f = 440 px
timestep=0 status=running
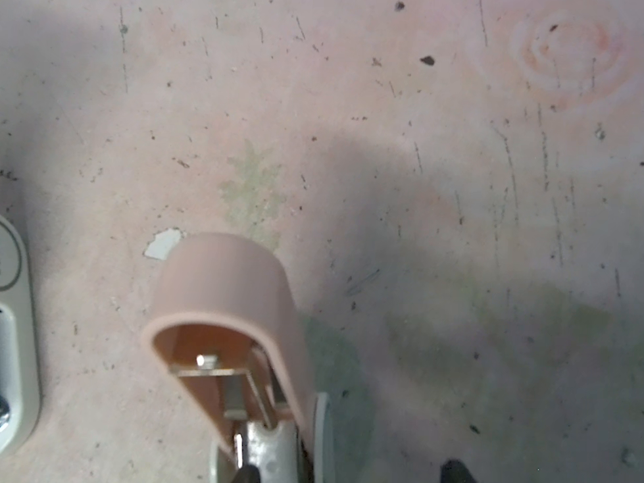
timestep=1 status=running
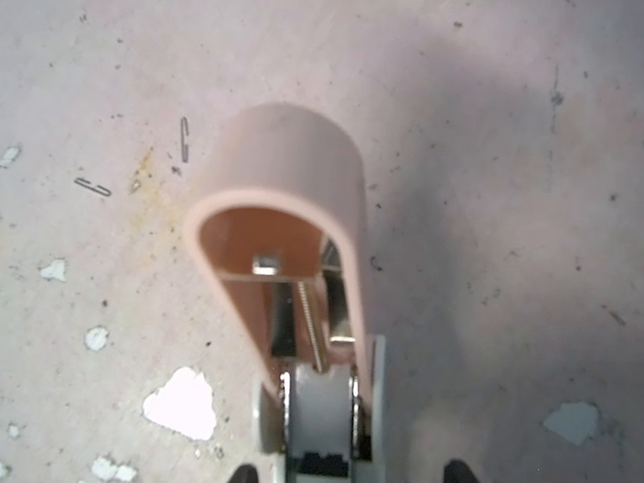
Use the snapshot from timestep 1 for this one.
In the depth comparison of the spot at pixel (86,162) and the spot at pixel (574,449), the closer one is the spot at pixel (574,449).
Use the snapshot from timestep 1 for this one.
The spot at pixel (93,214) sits 5.3 in from the camera.
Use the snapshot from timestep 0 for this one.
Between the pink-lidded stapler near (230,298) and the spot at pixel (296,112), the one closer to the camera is the pink-lidded stapler near (230,298).
